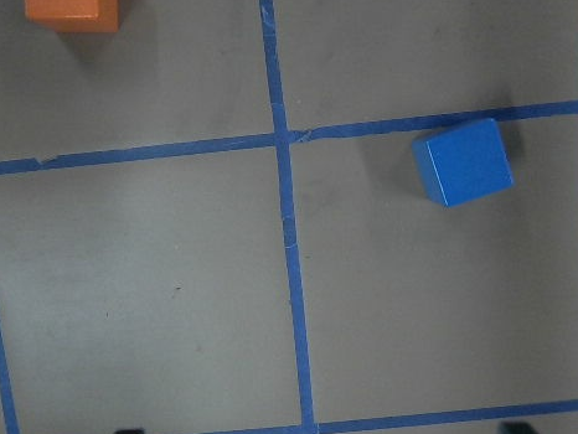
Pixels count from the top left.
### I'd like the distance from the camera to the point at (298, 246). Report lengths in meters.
Depth: 0.455 m.

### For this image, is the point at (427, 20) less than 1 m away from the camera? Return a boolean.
True

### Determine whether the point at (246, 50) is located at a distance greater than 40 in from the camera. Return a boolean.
False

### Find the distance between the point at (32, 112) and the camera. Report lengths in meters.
It's roughly 0.440 m from the lens.

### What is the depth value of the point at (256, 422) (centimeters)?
About 47.3 cm from the camera.

